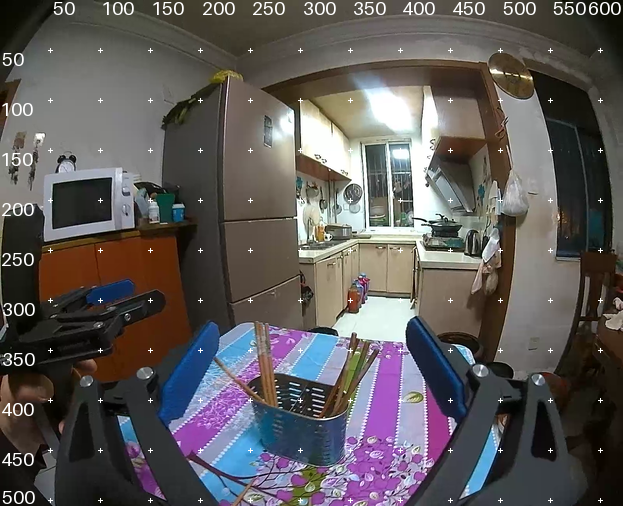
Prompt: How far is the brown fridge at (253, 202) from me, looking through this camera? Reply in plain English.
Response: Maybe 1.05 m.

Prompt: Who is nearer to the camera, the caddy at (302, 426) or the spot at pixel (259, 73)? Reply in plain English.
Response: That's the caddy at (302, 426).

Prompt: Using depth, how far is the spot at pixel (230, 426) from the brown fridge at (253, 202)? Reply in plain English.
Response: ~0.91 m

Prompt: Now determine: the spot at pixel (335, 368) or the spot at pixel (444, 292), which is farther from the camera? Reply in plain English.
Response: The spot at pixel (444, 292) lies farther out.

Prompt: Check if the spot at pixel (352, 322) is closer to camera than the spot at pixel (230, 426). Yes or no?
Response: No

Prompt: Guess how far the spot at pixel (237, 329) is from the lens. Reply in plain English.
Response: Roughly 0.78 m.

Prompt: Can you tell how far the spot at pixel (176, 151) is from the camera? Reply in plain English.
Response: About 1.07 m.

